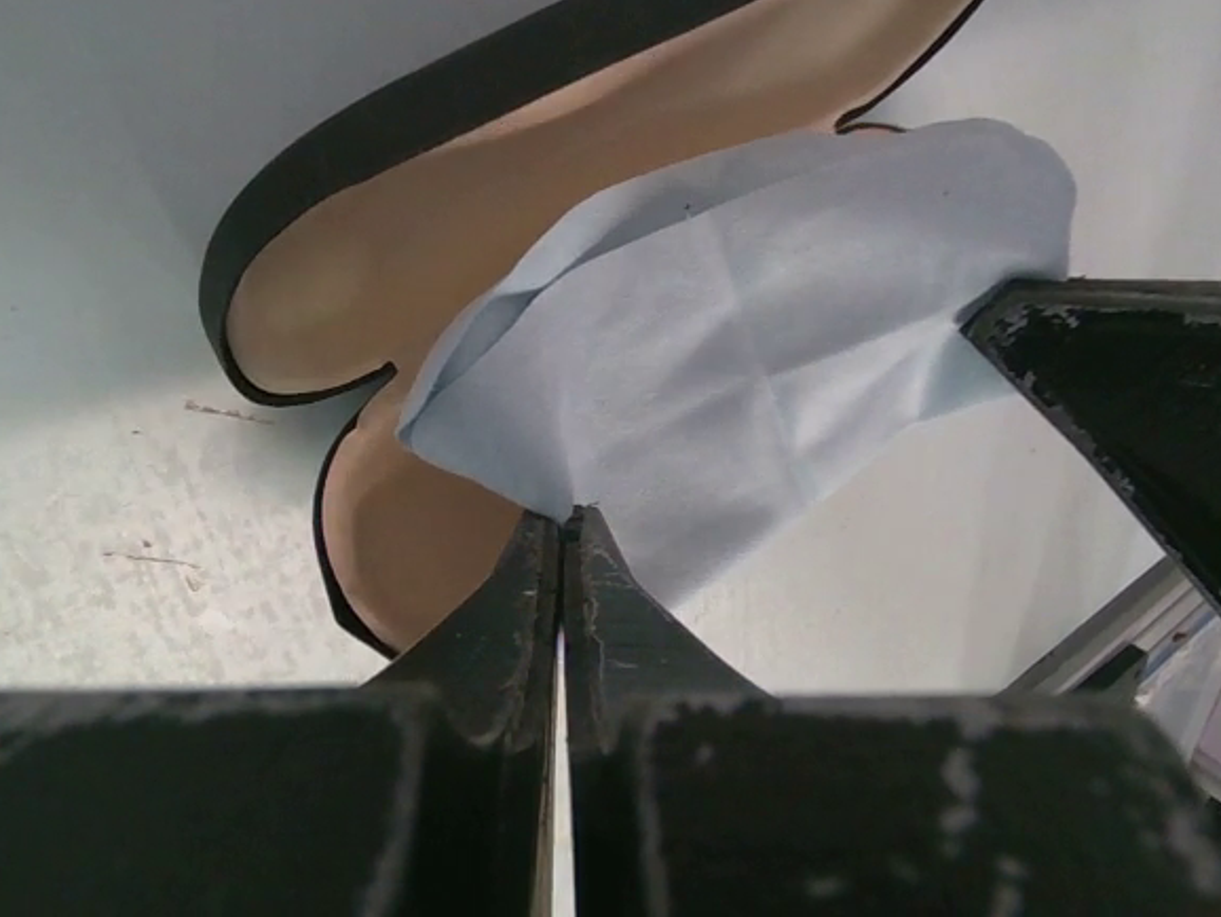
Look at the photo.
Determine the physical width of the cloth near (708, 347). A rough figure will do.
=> 66 mm
